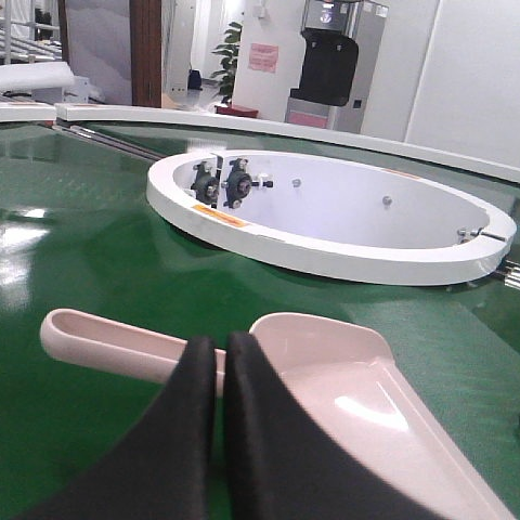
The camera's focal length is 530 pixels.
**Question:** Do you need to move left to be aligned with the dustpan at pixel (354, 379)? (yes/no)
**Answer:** No

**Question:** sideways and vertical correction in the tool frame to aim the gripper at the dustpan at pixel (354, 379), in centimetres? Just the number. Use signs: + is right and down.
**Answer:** (11.4, 19.8)

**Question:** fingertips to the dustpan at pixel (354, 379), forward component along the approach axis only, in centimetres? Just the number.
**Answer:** 26.1

